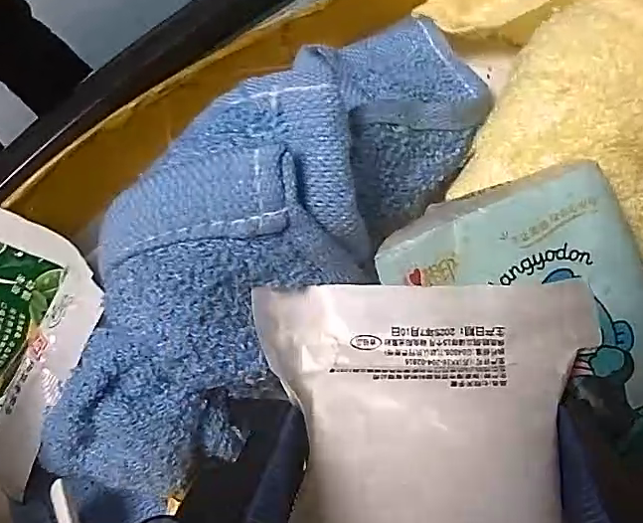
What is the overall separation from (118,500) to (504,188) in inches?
5.09

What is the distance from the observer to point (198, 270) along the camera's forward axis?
12.2cm

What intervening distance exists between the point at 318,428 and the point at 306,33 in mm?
128

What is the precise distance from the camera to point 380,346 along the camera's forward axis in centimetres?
11.7

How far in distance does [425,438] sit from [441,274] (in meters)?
0.032

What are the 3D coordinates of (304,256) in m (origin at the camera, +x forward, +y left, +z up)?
(0.120, 0.003, 0.001)

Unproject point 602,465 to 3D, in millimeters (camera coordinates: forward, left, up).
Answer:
(89, -45, -34)

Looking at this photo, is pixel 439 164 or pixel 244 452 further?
pixel 439 164

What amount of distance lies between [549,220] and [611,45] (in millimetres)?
55

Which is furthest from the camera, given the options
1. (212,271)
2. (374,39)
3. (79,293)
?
(374,39)

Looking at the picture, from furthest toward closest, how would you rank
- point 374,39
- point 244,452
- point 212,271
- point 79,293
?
point 374,39
point 79,293
point 212,271
point 244,452

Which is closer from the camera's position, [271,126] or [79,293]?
[271,126]

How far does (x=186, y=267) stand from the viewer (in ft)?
0.400

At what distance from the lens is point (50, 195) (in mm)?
180

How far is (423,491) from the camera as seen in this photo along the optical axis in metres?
0.108

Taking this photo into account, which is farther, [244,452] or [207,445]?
[207,445]

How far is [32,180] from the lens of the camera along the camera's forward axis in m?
0.176

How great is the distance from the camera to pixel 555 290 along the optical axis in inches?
4.45

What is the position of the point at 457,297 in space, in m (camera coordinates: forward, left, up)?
(0.117, -0.026, -0.007)

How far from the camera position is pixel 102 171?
0.185 m

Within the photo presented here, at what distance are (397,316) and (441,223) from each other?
22 mm

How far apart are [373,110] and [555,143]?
0.042 metres

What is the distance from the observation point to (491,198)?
12.3 centimetres
